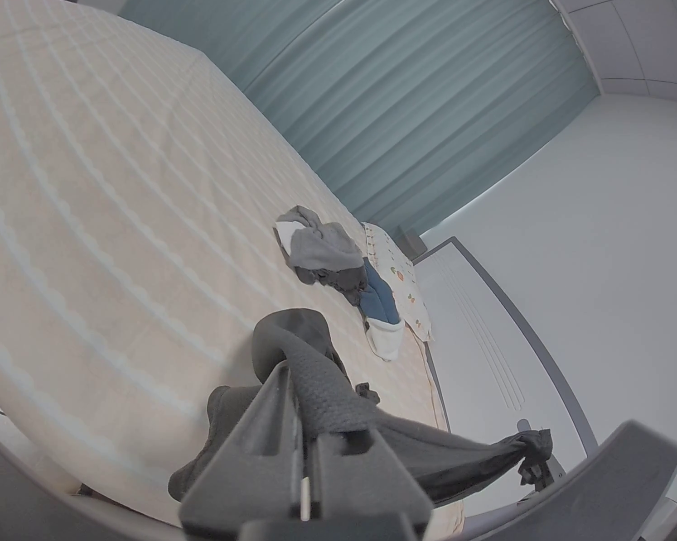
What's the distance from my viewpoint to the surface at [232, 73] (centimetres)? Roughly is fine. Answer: about 119 centimetres
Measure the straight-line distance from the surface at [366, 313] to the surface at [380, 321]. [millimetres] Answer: about 57 millimetres
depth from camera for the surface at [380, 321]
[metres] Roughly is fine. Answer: about 0.64 metres
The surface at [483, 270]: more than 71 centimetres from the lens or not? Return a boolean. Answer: true
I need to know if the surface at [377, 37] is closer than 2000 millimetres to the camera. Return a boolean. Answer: true
